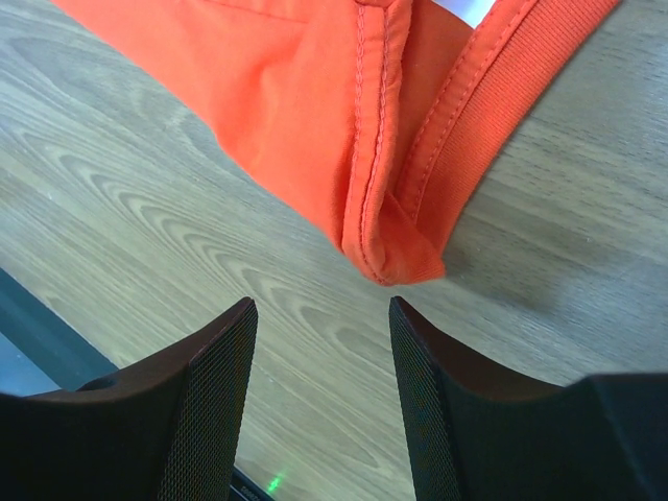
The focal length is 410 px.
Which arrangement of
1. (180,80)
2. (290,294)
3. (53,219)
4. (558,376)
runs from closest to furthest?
(558,376) → (180,80) → (290,294) → (53,219)

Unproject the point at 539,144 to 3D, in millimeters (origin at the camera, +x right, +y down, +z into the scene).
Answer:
(67, -36, 136)

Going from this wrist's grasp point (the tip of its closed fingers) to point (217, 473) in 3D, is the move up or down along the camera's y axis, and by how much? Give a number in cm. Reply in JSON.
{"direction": "down", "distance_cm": 3.6}

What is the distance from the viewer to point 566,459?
0.134 ft

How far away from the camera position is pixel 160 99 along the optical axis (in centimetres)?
21.8

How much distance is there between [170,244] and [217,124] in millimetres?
109

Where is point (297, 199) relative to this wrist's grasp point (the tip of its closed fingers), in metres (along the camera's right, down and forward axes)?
(-0.009, -0.040, 0.008)

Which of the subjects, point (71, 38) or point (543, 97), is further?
point (71, 38)

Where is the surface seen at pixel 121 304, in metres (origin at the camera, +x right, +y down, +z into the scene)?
(-0.171, 0.040, 0.327)

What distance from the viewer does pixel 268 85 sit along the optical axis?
15.7 centimetres

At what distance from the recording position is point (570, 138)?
13.1 centimetres

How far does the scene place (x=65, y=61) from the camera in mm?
247

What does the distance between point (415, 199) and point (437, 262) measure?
0.085ft

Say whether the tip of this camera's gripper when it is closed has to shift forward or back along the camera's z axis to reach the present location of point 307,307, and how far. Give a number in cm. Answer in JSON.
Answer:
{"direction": "forward", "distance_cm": 7.2}

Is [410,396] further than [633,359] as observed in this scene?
No

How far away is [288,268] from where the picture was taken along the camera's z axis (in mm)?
217

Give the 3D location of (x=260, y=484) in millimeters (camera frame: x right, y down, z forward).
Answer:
(-61, 188, 332)

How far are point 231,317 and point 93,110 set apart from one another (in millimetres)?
204

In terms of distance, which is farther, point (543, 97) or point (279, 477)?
point (279, 477)

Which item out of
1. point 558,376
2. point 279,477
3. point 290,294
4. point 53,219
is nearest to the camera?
point 558,376

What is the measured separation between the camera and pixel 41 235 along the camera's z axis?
1.165 feet

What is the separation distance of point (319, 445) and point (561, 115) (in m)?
0.228

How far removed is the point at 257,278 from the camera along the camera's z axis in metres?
0.232

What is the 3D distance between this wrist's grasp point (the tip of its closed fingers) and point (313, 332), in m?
0.080

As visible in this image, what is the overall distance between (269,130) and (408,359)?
10.0 centimetres

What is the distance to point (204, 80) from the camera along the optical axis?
0.178 m

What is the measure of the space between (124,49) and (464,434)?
235 mm
